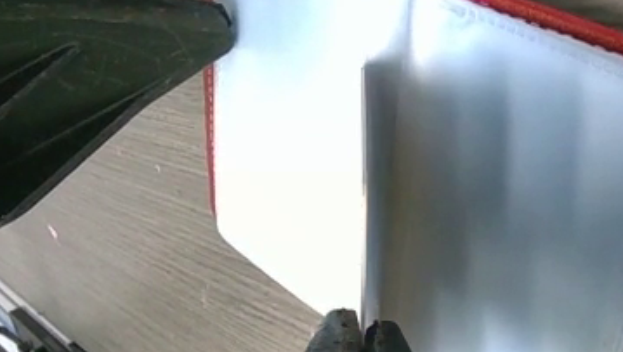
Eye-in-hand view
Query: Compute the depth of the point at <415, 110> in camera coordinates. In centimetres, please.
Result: 15.3 cm
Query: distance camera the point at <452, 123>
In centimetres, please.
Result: 14.6 cm
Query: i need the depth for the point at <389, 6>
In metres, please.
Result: 0.152 m
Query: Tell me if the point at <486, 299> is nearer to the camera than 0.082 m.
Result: no
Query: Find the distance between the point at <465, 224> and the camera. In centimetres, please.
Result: 15.1 cm
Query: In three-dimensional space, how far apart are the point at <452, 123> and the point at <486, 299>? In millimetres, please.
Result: 37 mm
